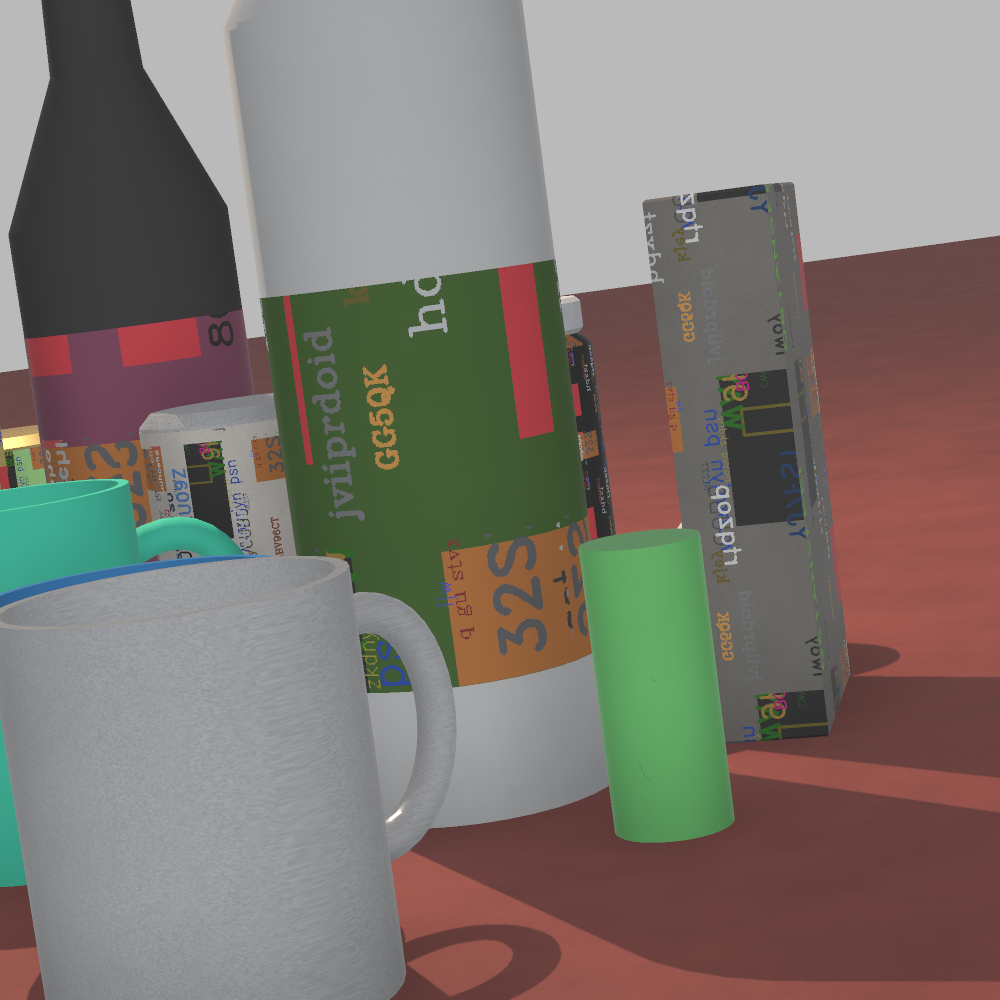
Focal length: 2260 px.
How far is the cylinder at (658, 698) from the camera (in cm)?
60.3
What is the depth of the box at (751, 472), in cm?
68.8
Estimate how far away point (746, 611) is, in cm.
69.2
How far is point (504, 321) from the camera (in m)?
0.64
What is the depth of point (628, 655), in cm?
59.5
